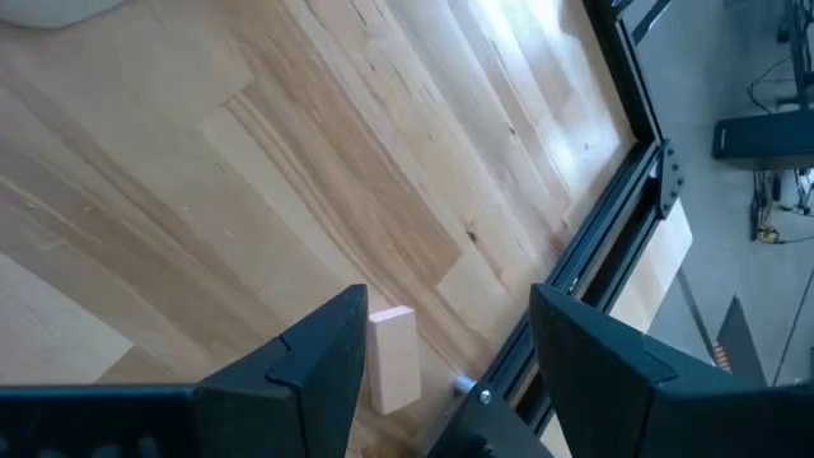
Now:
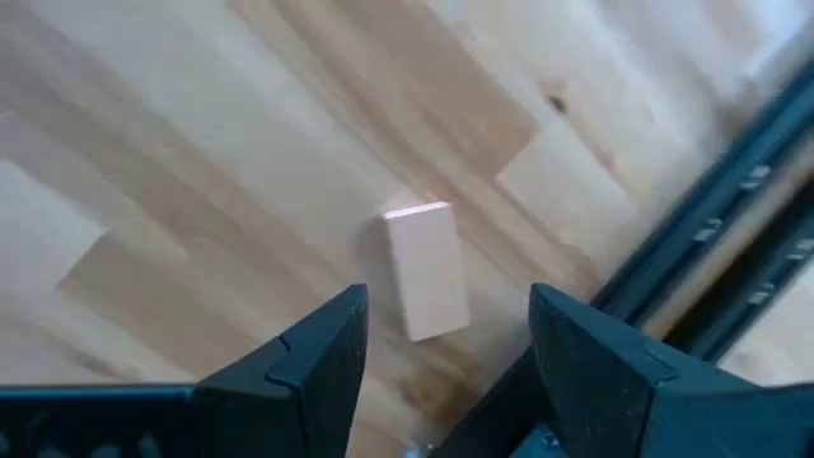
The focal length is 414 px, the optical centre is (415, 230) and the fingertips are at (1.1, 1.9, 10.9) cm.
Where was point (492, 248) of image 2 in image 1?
[432, 338]
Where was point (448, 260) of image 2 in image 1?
[412, 350]
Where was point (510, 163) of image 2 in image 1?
[444, 276]
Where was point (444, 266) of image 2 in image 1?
[410, 355]
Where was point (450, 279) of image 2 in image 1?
[414, 364]
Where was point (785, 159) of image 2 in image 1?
[586, 270]
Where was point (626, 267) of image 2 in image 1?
[508, 345]
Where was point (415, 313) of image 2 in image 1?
[389, 392]
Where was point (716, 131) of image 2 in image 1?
[550, 254]
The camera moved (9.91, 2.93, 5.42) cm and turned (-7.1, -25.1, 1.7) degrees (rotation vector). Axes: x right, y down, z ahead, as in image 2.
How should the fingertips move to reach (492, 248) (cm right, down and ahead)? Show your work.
Same point in image 1: (432, 338)
Lens distortion: small
With the camera's turn undone = (432, 338) rotated by (7.1, 25.1, -1.7) degrees = (630, 290)
Shift in x = 630 - 492 = 138 px
Pixels from centre = 630 - 415 = 215 px
Depth = (focal length × move right - pixels from centre × move ahead) / shift = (414 × 9.91 - 215 × 5.42) / 138 = (4102.74 - 1165.3) / 138 = 2937.44 / 138 = 21.3 cm
Right of the camera = (x - centre x) × depth / focal length = (492 - 415) × 21.3 / 414 = 4.0 cm
Down from the camera = (y - centre y) × depth / focal length = (248 - 230) × 21.3 / 414 = 0.9 cm
Offset = (right, down, depth) - fingertips = (4.0, 0.9, 21.3) - (1.1, 1.9, 10.9) = (2.9, -1.0, 10.4) cm
Between the fingers? no
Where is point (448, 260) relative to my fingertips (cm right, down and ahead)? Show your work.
Same point in image 1: (412, 350)
Lens distortion: small
With the camera's turn undone = (412, 350) rotated by (7.1, 25.1, -1.7) degrees = (606, 302)
Shift in x = 606 - 448 = 158 px
Pixels from centre = 606 - 415 = 191 px
Depth = (focal length × move right - pixels from centre × move ahead) / shift = (414 × 9.91 - 191 × 5.42) / 158 = (4102.74 - 1035.22) / 158 = 3067.52 / 158 = 19.4 cm
Right of the camera = (x - centre x) × depth / focal length = (448 - 415) × 19.4 / 414 = 1.5 cm
Down from the camera = (y - centre y) × depth / focal length = (260 - 230) × 19.4 / 414 = 1.4 cm
Offset = (right, down, depth) - fingertips = (1.5, 1.4, 19.4) - (1.1, 1.9, 10.9) = (0.4, -0.5, 8.5) cm
Between the fingers? no
